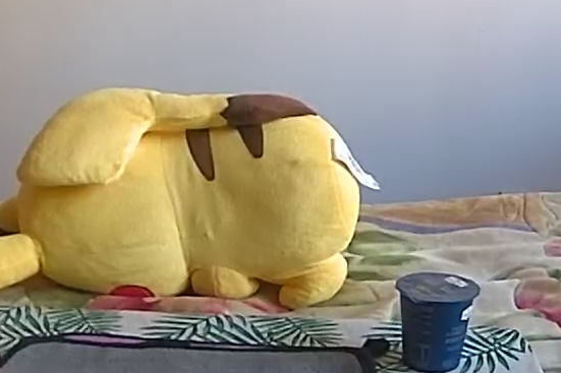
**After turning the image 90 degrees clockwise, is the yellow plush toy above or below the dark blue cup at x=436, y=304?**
above

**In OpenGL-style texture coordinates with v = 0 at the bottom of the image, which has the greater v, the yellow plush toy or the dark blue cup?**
the yellow plush toy

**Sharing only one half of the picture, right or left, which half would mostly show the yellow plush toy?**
left

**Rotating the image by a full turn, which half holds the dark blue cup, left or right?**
right

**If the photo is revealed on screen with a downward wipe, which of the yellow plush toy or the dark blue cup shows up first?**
the yellow plush toy

